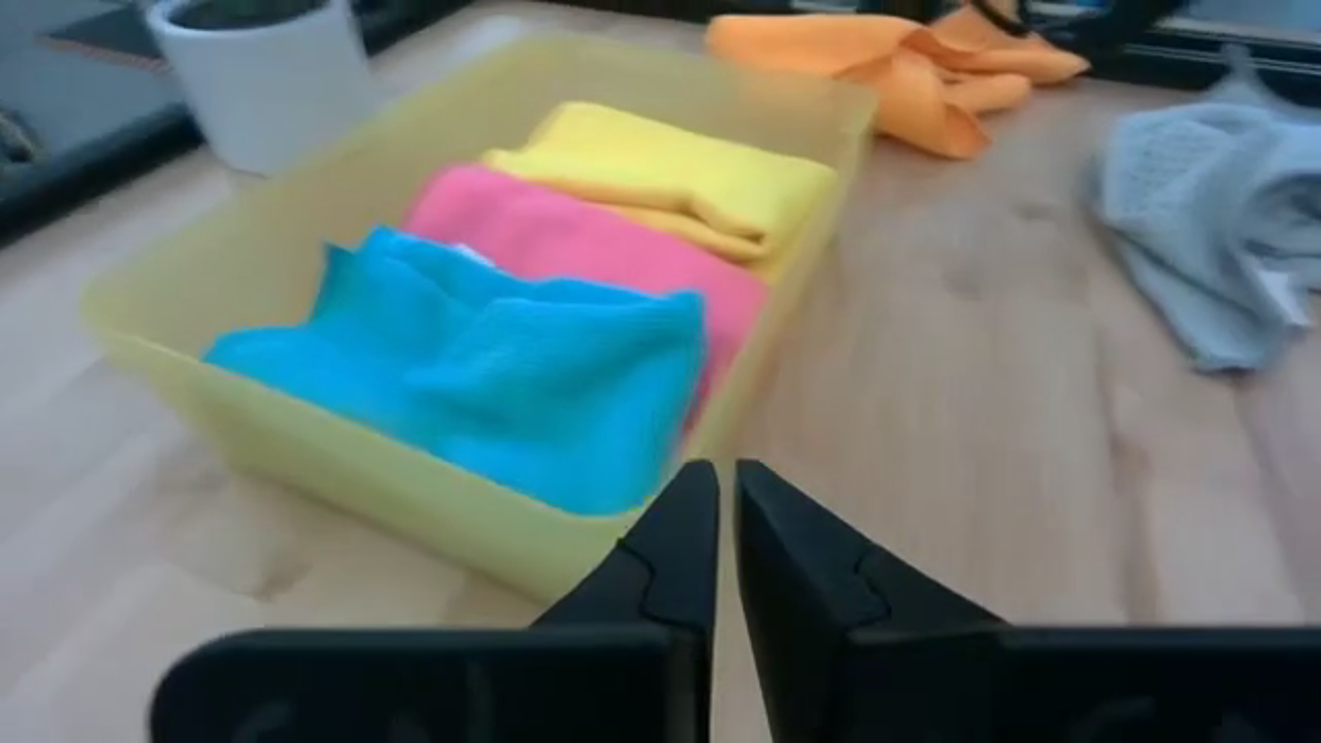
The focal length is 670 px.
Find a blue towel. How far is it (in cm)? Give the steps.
Pixel: (521, 374)
Endpoints: (277, 328), (685, 413)
Apparent size = √((685 − 277)² + (413 − 328)²) = 417 px
Physical size ≈ 13.8 cm
Distance = focal length × physical size / apparent size = 670 × 13.8 / 417 = 22.2 cm
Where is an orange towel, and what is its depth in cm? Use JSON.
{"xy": [983, 71], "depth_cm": 44.4}
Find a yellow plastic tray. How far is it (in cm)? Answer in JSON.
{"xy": [228, 277], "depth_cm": 22.7}
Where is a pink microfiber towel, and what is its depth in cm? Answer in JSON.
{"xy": [548, 236], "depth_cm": 25.5}
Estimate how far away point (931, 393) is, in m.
0.256
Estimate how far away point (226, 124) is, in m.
0.351
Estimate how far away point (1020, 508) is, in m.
0.219
